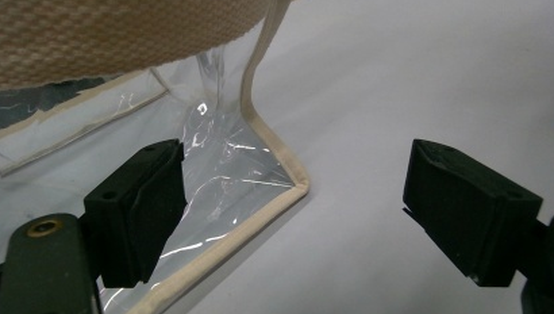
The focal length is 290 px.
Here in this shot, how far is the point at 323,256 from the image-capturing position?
0.528 feet

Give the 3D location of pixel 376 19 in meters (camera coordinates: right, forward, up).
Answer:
(0.142, 0.417, 0.196)

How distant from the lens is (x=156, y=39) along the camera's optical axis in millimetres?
72

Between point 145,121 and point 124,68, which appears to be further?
point 145,121

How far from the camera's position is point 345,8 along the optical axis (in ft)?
1.560

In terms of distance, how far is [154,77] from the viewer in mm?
396

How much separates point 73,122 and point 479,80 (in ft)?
1.390

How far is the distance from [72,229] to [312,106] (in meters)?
0.231

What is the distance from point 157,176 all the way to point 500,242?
0.090 metres

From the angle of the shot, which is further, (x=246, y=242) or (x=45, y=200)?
(x=45, y=200)

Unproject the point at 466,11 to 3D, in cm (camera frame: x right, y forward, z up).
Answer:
(24.9, 38.3, 19.1)

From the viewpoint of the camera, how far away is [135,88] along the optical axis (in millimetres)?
380

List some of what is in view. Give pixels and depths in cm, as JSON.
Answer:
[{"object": "woven strap", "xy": [116, 30], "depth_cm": 6.6}]

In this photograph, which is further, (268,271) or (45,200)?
(45,200)

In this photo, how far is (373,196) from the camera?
0.605 ft

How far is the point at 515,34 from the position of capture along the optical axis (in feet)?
1.021

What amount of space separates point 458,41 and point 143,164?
1.188ft

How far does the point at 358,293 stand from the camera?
0.472 feet
